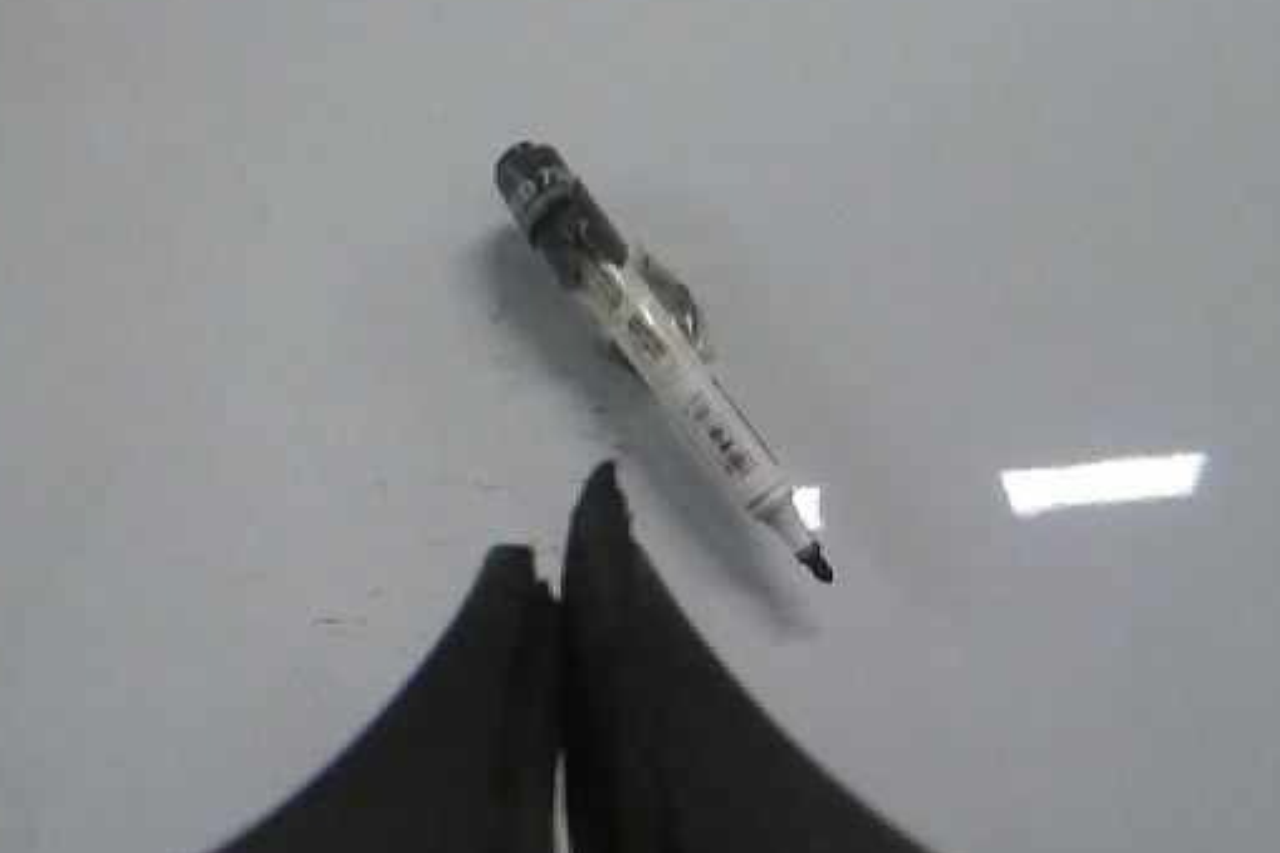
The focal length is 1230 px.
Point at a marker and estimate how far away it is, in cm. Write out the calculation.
Pixel: (665, 361)
Endpoints: (507, 149), (818, 524)
Apparent size = sqrt((818 - 507)**2 + (524 - 149)**2) = 487 px
Actual size ~ 13.1 cm
Distance = focal length * actual size / apparent size = 1230 * 13.1 / 487 = 33.1 cm
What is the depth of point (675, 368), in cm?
31.7
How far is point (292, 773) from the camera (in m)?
0.328
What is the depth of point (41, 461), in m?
0.354
